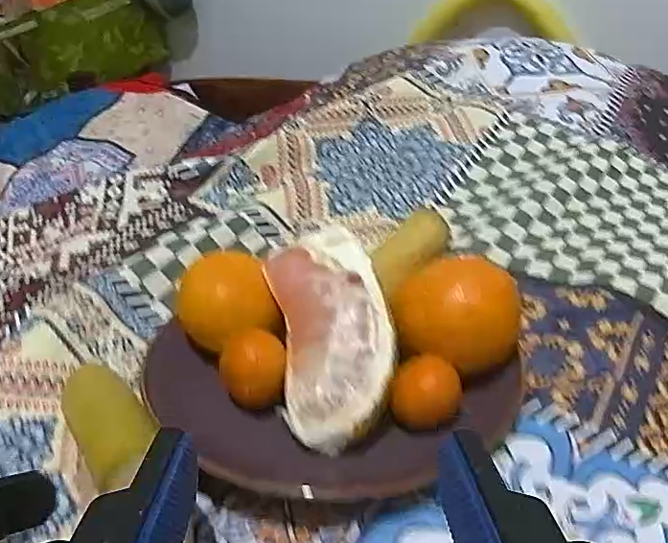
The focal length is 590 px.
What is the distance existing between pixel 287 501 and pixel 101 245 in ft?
0.798

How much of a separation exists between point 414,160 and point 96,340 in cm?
28.9

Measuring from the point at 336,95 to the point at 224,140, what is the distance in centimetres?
13.5

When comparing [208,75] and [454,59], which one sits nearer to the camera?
[454,59]

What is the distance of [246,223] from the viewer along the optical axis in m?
0.406

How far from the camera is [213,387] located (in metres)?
0.296

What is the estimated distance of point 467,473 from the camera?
0.100m

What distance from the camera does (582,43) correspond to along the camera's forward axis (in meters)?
1.249

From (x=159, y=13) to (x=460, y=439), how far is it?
1.753m

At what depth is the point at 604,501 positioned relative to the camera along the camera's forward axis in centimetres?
22.2

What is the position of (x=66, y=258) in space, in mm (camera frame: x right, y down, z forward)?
(-188, -11, 390)

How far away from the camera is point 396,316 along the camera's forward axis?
0.292 meters

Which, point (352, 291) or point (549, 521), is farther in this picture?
point (352, 291)

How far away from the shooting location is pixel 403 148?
0.497m

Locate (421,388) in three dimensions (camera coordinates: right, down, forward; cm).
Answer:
(3.9, 5.1, 25.7)

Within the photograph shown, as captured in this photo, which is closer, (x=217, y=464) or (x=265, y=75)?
(x=217, y=464)

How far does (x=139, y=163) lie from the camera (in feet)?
3.063
